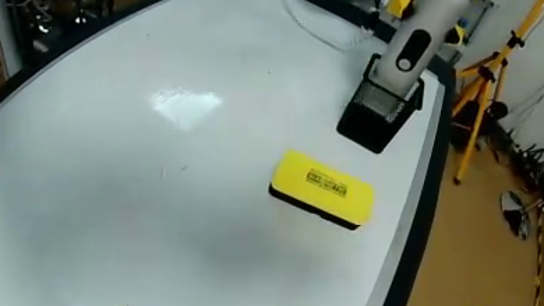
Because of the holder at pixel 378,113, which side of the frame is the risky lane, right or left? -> right
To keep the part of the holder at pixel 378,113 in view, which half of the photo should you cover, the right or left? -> left
